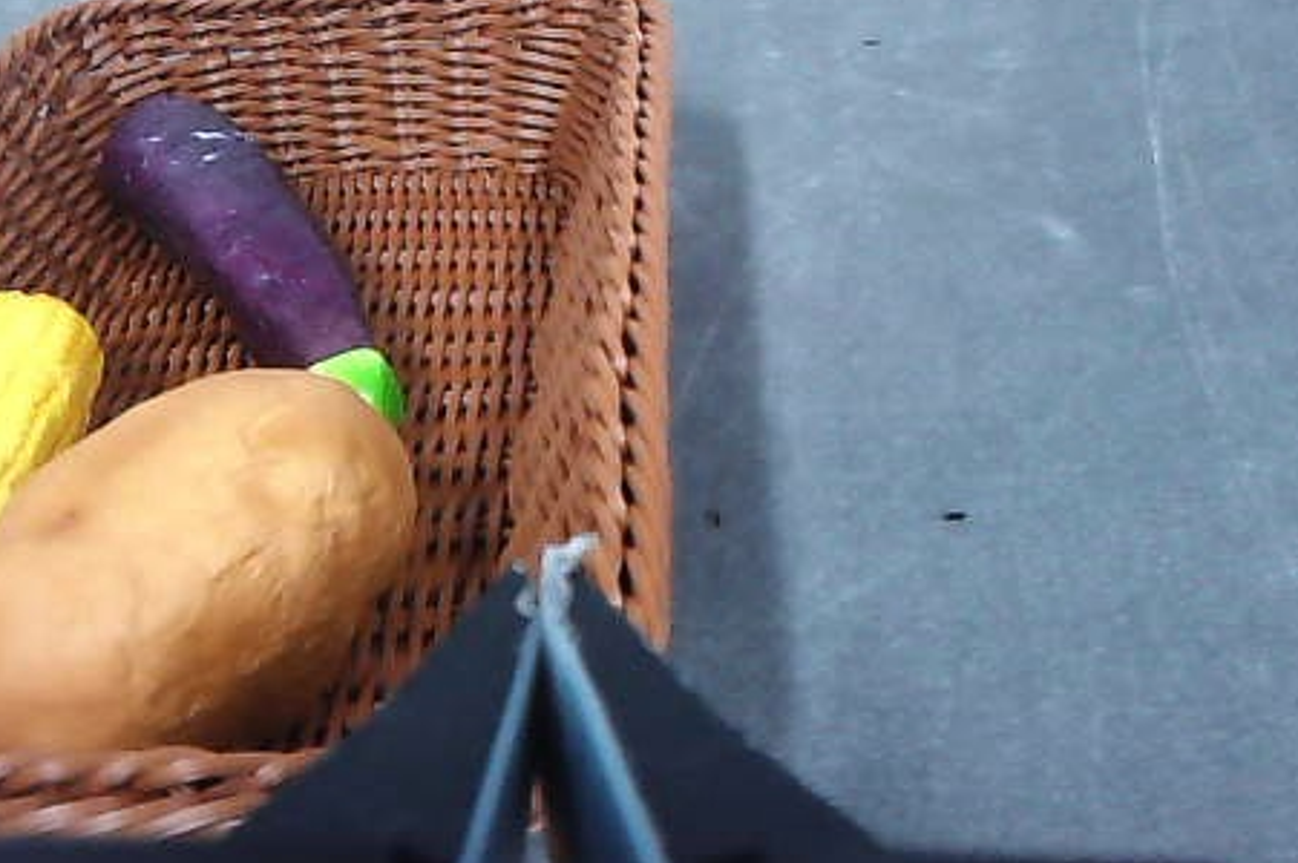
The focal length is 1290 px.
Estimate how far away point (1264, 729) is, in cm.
23.9
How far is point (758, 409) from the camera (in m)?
0.32
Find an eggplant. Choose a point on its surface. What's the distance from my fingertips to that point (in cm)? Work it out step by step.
Where the fingertips would meet: at (557, 594), depth ≈ 13.4 cm
Eggplant: at (179, 168), depth ≈ 33.5 cm
Forward = object depth - fingertip depth = 33.5 - 13.4 = 20.1 cm
Right of the fingertips ≈ -9.8 cm
Down from the fingertips ≈ -7.1 cm
Distance = √(forward² + right² + down²) = √(20.1² + (-9.8)² + (-7.1)²) = 23.5 cm
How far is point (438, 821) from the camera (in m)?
0.08
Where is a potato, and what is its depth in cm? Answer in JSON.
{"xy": [174, 579], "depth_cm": 20.5}
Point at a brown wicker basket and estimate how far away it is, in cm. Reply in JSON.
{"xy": [467, 119], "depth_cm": 39.8}
